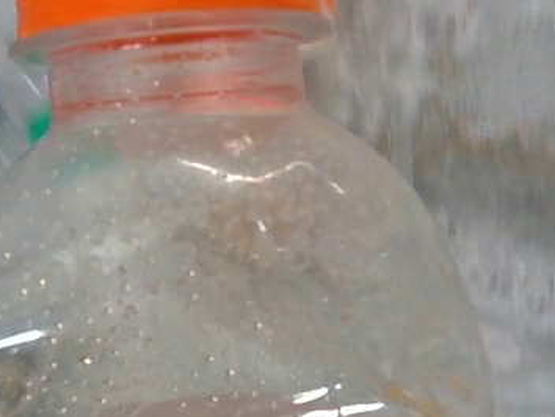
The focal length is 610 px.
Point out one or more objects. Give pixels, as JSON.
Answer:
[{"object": "orange-capped bottle", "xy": [199, 351]}]

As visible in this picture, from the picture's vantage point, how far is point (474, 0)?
0.24 metres

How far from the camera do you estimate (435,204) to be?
221mm

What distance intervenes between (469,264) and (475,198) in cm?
2.4

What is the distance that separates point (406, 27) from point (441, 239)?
0.267 ft

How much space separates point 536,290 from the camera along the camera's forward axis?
21.4 cm

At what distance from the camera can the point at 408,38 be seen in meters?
0.24

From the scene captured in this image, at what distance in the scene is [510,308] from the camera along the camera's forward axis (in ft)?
0.70

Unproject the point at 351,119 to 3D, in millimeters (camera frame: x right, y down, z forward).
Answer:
(27, -32, 228)

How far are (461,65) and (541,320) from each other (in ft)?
0.31

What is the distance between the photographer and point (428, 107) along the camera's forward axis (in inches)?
9.04

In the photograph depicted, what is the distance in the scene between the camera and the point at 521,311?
21.2 centimetres

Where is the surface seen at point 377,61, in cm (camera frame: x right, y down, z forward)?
(3.6, -5.4, 23.4)

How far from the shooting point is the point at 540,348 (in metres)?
0.21
